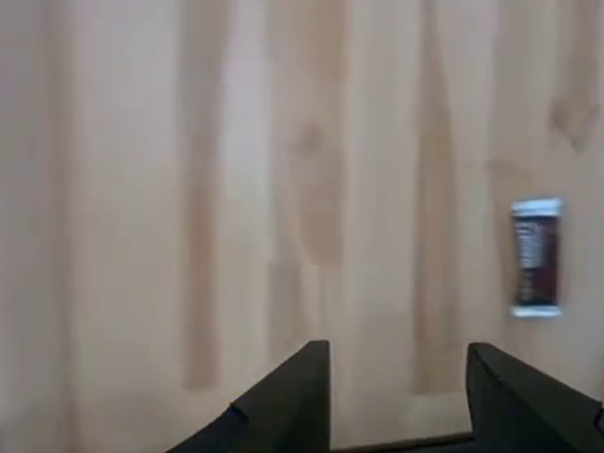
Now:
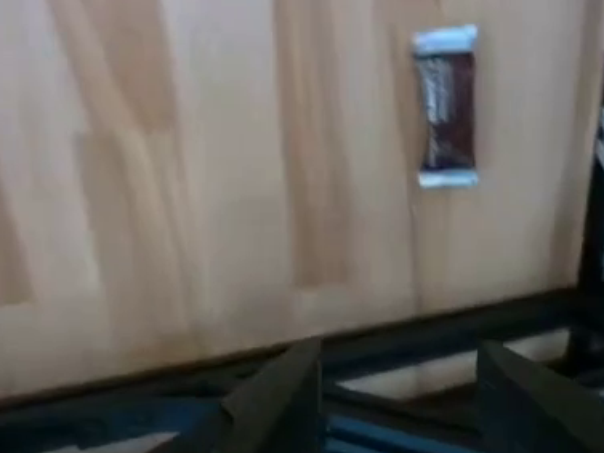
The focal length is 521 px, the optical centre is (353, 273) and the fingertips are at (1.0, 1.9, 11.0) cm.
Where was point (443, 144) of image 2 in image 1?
[534, 284]
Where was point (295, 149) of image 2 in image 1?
[422, 281]
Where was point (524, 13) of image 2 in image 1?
[594, 190]
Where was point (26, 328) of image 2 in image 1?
[207, 410]
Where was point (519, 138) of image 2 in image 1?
[591, 283]
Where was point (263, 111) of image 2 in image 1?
[402, 253]
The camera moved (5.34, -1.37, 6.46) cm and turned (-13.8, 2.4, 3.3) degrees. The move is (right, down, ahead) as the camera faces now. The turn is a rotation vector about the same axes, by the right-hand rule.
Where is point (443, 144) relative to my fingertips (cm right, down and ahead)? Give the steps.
In image 1: (534, 284)
Lens distortion: small
Without the rotation = (534, 284) rotated by (13.8, -2.4, -3.3) degrees = (511, 147)
Parallax in x = 511 - 443 = 68 px
Pixels from centre = 511 - 353 = 158 px
Depth = (focal length × move right - pixels from centre × move ahead) / parallax = (521 × 5.34 - 158 × 6.46) / 68 = (2782.14 - 1020.68) / 68 = 1761.46 / 68 = 25.9 cm
Right of the camera = (x - centre x) × depth / focal length = (443 - 353) × 25.9 / 521 = 4.5 cm
Down from the camera = (y - centre y) × depth / focal length = (144 - 273) × 25.9 / 521 = -6.4 cm
From the fingertips = (right, down, depth) - fingertips = (4.5, -6.4, 25.9) - (1.0, 1.9, 11.0) = (3.5, -8.3, 14.9) cm
If I closed now, would that point be between the fingertips? no
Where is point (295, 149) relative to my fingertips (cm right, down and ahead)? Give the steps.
In image 1: (422, 281)
Lens distortion: small
Without the rotation = (422, 281) rotated by (13.8, -2.4, -3.3) degrees = (398, 150)
Parallax in x = 398 - 295 = 103 px
Pixels from centre = 398 - 353 = 45 px
Depth = (focal length × move right - pixels from centre × move ahead) / parallax = (521 × 5.34 - 45 × 6.46) / 103 = (2782.14 - 290.7) / 103 = 2491.44 / 103 = 24.2 cm
Right of the camera = (x - centre x) × depth / focal length = (295 - 353) × 24.2 / 521 = -2.7 cm
Down from the camera = (y - centre y) × depth / focal length = (149 - 273) × 24.2 / 521 = -5.8 cm
From the fingertips = (right, down, depth) - fingertips = (-2.7, -5.8, 24.2) - (1.0, 1.9, 11.0) = (-3.7, -7.7, 13.2) cm
If I closed now, would that point be between the fingertips? no
